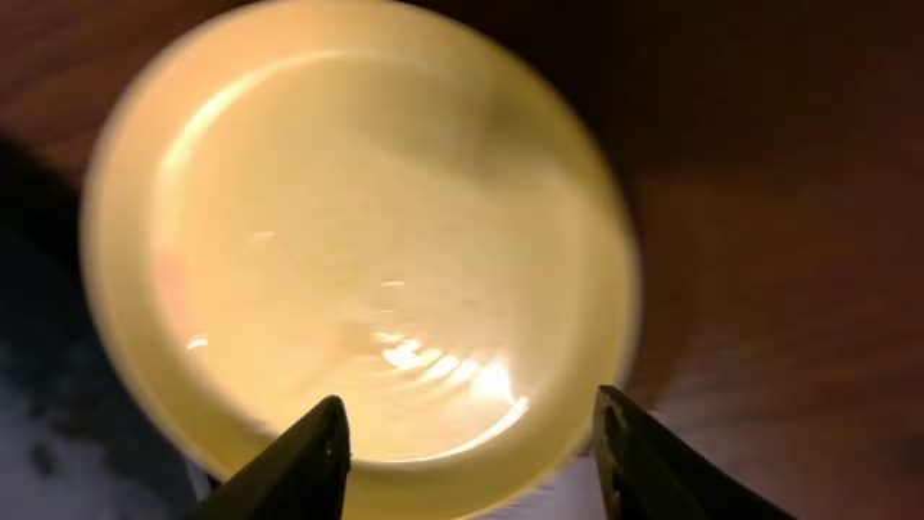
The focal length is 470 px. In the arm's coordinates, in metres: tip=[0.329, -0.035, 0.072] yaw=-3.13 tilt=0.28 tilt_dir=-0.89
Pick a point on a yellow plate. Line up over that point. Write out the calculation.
Yellow plate: pixel (357, 244)
Spot straight below the gripper: (494, 315)
Gap right in the image ≈ -0.050 m
Gap up in the image ≈ 0.024 m
Image right, in the arm's axes = (cos(yaw), sin(yaw)) = (cos(-3.13), sin(-3.13)) = (-1.000, -0.012)
Image up, in the arm's axes = (-sin(yaw), cos(yaw)) = (0.012, -1.000)
Move = gap right · image right + gap up · image up = -0.050 · (-1.000, -0.012) + 0.024 · (0.012, -1.000) = (0.050, -0.023) m
Goal = tip + move = (0.329, -0.035) + (0.050, -0.023) = (0.379, -0.058) m
Distance to move = √(0.050² + (-0.023)²) = 0.055 m
Lined up before moving (within 0.02 m)? 0.055 ≥ 0.02, so no
